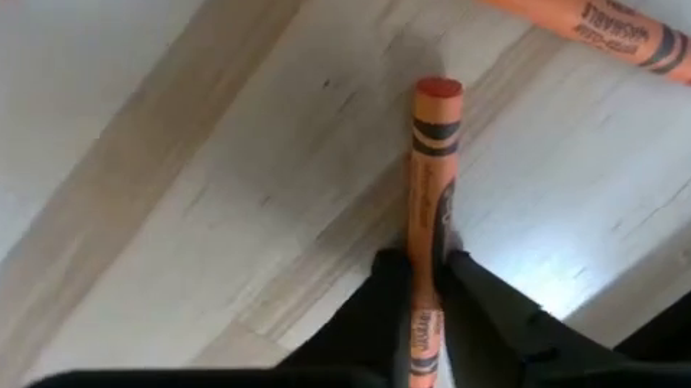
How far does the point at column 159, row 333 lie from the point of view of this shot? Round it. approximately 10 centimeters
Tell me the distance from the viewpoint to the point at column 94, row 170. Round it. approximately 8 centimeters
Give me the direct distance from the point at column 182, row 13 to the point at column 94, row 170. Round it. approximately 3 centimeters
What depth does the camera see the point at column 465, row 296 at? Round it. approximately 8 centimeters
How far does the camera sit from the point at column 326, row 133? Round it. approximately 8 centimeters
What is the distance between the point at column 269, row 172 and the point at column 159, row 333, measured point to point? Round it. approximately 5 centimeters
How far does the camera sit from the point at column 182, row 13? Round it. approximately 7 centimeters
